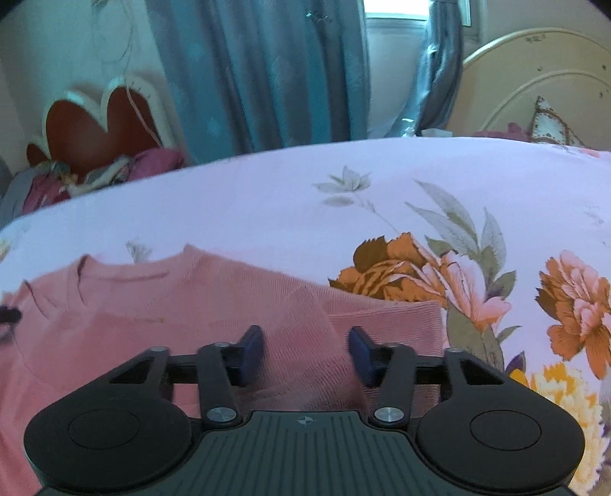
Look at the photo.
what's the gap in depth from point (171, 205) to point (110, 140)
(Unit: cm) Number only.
87.2
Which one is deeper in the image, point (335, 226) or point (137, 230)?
point (137, 230)
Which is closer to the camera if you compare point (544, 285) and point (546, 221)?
point (544, 285)
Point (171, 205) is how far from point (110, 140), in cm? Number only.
138.8
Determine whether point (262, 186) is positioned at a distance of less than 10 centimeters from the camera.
nope
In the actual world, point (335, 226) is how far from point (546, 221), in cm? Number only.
22.1
